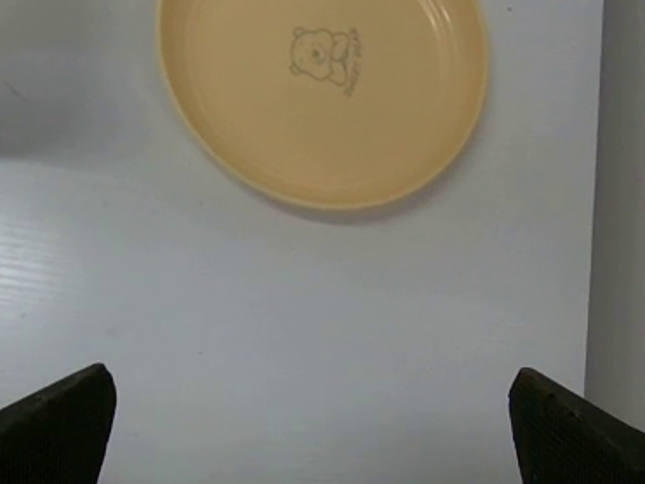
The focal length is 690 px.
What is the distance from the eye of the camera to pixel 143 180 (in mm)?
394

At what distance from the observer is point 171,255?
0.392m

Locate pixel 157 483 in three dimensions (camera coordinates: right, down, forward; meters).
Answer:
(-0.092, 0.135, 0.373)

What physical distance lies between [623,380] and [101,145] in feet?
1.162

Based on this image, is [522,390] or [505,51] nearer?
[522,390]

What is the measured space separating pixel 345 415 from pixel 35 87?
25.6 centimetres

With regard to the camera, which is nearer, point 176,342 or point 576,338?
point 176,342

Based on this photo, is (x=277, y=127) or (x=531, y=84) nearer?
(x=277, y=127)

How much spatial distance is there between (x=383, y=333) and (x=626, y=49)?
26.3 centimetres

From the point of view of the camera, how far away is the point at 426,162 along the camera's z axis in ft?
1.388

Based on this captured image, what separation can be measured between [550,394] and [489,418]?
0.319 metres

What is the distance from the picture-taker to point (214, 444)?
38.3 cm

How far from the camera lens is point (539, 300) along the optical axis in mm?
437

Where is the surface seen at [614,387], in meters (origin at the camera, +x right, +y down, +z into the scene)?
(0.192, 0.096, 0.438)

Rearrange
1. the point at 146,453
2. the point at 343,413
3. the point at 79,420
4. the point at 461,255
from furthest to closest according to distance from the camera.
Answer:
the point at 461,255, the point at 343,413, the point at 146,453, the point at 79,420

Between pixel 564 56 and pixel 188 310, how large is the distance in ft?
0.982

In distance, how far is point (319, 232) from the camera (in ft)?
1.352

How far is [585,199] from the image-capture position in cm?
45.2

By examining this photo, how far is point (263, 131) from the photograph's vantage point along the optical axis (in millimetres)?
410

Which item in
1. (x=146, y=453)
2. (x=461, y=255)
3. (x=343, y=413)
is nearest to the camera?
(x=146, y=453)

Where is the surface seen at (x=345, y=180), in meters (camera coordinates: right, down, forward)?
(0.014, -0.037, 0.416)

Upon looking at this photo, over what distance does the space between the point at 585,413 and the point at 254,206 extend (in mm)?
313

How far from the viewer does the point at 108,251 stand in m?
0.385
